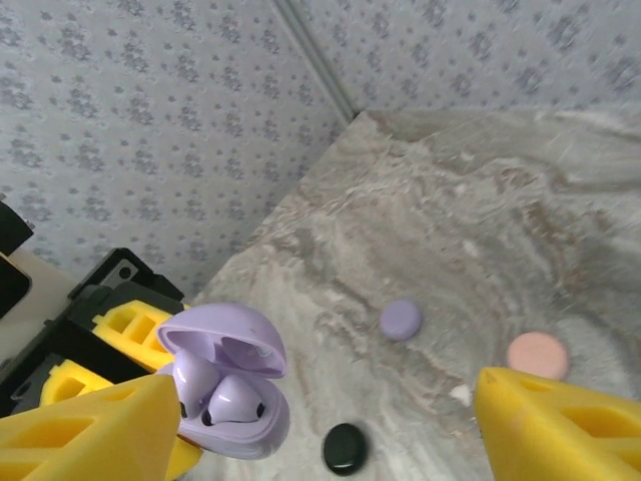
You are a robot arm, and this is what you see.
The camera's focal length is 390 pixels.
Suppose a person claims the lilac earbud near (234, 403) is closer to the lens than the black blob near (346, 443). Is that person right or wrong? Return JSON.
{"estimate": "right"}

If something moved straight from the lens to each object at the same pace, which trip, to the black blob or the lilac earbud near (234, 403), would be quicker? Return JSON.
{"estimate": "the lilac earbud"}

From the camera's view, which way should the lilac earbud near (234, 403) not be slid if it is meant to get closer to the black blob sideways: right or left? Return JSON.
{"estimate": "left"}

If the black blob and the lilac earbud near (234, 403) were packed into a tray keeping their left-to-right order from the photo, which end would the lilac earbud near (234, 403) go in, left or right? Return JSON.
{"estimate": "left"}

